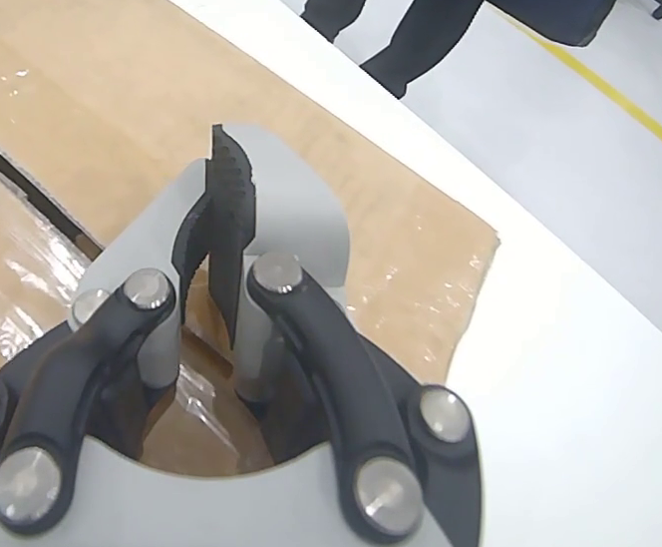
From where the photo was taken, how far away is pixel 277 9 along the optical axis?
0.47 meters

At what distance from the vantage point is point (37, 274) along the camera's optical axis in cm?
11.5

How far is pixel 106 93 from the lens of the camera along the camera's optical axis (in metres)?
0.15

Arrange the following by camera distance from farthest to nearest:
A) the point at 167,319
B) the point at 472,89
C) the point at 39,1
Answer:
the point at 472,89
the point at 39,1
the point at 167,319

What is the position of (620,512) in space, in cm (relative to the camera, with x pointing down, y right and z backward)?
(15.4, 18.6, -38.1)

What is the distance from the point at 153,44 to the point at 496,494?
13.12 inches

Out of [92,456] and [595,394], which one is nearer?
[92,456]

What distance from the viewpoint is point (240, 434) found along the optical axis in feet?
0.42

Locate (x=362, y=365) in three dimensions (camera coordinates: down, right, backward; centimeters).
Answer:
(1.4, 0.4, -8.0)

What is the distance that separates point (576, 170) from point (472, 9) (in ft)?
2.45

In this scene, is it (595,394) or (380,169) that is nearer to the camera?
(380,169)

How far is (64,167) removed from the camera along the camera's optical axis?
5.29 inches

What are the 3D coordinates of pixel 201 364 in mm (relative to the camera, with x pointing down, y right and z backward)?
(24, -34, -127)

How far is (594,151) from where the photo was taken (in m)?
1.67

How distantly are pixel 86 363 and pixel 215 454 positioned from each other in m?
0.06

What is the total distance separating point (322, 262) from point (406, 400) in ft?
0.10

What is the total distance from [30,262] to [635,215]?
1.78m

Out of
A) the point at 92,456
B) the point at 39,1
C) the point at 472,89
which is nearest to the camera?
the point at 92,456

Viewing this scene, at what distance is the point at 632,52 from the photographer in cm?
213.5

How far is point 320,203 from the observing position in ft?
0.33

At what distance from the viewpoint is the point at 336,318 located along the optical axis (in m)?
0.09

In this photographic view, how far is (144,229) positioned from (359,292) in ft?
0.28

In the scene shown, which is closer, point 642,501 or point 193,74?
point 193,74
